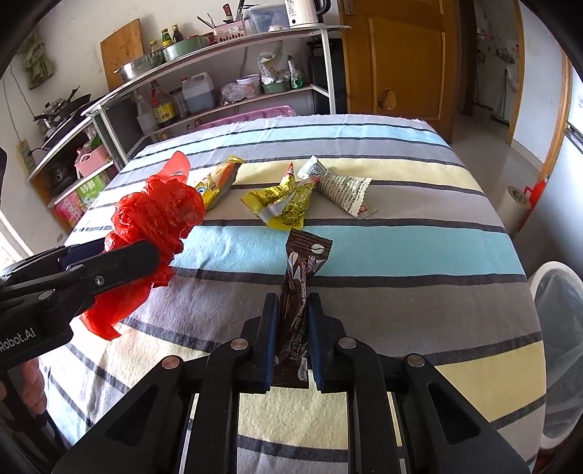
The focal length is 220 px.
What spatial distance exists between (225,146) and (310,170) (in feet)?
0.55

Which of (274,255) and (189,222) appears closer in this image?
(189,222)

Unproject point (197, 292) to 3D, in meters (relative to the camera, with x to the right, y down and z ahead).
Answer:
(-0.065, 0.033, 0.145)

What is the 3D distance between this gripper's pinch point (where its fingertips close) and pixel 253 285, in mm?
30

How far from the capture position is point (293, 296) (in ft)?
0.38

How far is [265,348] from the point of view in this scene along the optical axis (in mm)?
78

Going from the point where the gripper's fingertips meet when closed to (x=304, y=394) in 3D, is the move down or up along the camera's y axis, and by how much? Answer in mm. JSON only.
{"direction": "down", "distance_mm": 40}

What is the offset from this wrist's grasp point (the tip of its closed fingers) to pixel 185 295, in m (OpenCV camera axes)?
(-0.076, -0.001, 0.016)

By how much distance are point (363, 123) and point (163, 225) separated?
0.985ft

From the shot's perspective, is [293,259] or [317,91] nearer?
[293,259]

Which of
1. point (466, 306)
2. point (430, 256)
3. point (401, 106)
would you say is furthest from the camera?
point (401, 106)

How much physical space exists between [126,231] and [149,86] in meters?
1.27

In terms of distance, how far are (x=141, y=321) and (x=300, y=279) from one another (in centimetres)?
12.4

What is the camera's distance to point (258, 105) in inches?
40.46

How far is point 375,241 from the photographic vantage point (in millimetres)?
151

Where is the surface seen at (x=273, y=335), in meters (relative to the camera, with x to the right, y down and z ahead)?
(-0.007, 0.037, 0.087)

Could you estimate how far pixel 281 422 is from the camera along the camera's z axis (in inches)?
3.44

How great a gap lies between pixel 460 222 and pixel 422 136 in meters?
0.17

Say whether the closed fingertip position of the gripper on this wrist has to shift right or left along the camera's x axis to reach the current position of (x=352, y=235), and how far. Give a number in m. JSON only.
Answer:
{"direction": "right", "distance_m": 0.044}

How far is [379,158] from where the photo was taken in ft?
0.72

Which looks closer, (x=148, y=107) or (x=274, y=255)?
(x=274, y=255)

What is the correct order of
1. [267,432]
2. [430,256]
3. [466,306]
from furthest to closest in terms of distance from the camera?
[430,256] > [466,306] > [267,432]

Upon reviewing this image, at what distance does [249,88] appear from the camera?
2.969 ft

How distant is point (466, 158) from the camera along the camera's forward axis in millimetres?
1072

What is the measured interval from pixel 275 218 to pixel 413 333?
0.12 meters

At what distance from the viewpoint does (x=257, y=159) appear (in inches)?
9.88

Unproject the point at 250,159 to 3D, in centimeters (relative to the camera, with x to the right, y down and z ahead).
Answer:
(-4.7, -10.2, 25.3)
